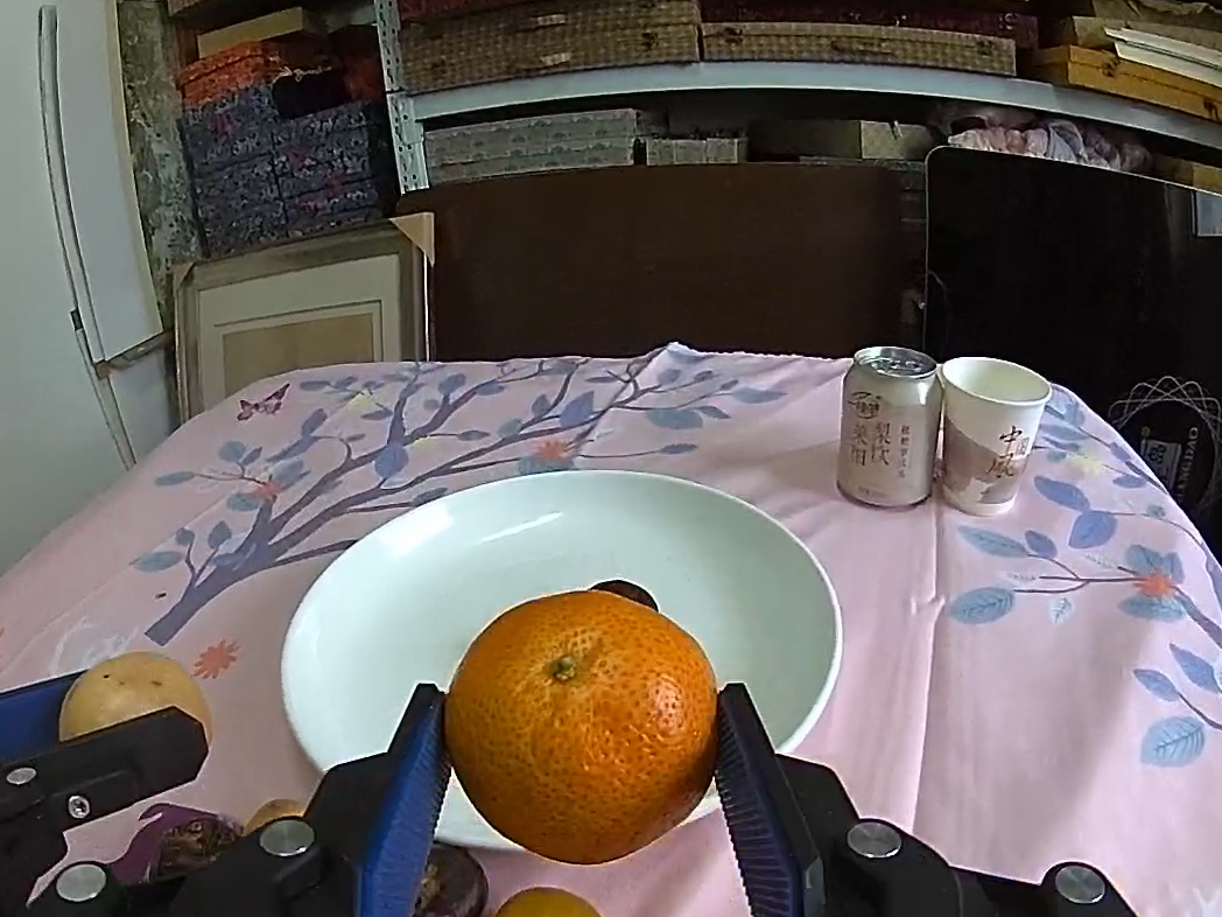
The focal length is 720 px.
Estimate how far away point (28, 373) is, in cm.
109.4
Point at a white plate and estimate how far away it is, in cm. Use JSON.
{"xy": [394, 613], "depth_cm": 37.0}
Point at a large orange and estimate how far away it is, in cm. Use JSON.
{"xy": [582, 702], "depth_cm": 10.3}
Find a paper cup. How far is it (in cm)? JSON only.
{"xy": [971, 460], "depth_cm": 39.0}
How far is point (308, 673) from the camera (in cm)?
30.5
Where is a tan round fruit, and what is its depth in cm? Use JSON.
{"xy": [128, 686], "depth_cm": 14.3}
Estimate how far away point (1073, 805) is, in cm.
21.8
